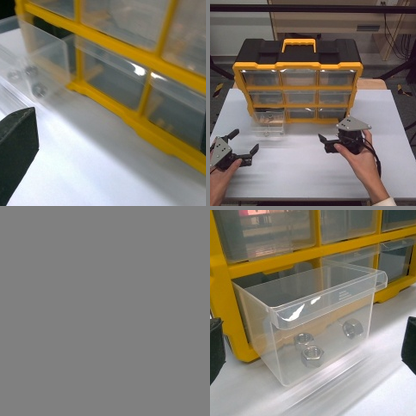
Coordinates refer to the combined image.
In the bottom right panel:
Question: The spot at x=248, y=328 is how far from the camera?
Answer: 195 mm from the camera.

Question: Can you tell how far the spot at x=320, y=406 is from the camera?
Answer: The spot at x=320, y=406 sits about 173 mm away.

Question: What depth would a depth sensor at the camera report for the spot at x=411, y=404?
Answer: About 174 mm.

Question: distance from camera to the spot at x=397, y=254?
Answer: 365 mm from the camera.

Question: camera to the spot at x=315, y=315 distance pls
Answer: Depth: 137 mm.

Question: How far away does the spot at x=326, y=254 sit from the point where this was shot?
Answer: It's 244 mm away.

